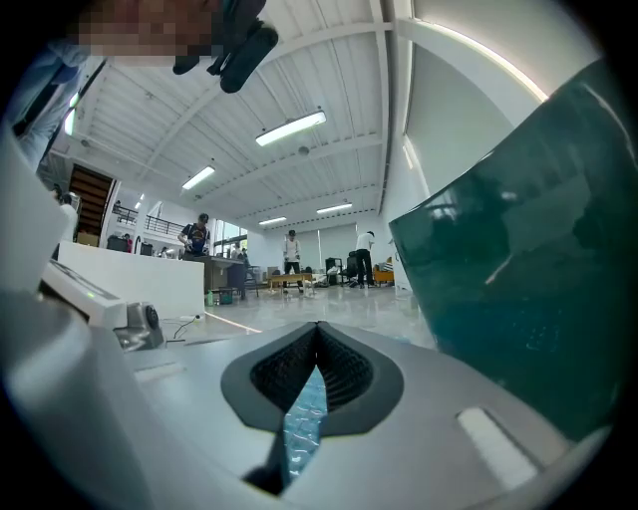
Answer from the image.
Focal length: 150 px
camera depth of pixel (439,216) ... 0.34 m
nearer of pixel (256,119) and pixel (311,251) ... pixel (256,119)
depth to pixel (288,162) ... 2.88 m
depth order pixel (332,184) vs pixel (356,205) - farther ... pixel (356,205)
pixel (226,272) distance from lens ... 2.63 m
